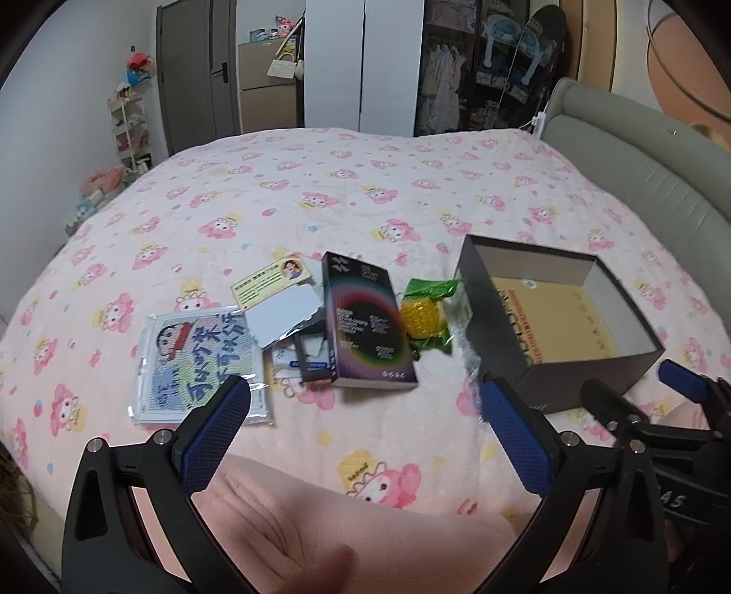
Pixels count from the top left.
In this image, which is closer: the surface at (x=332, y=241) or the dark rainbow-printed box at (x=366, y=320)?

the dark rainbow-printed box at (x=366, y=320)

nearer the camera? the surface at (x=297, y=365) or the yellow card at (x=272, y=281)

the surface at (x=297, y=365)

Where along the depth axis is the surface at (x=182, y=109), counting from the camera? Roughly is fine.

177cm

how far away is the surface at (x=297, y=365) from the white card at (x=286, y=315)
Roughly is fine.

6cm

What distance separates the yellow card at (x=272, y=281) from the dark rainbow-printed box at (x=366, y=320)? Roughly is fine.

14cm

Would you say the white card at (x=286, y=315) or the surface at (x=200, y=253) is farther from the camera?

the surface at (x=200, y=253)

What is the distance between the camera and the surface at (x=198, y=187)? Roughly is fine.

67cm

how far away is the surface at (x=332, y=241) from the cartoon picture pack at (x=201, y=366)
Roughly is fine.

31cm

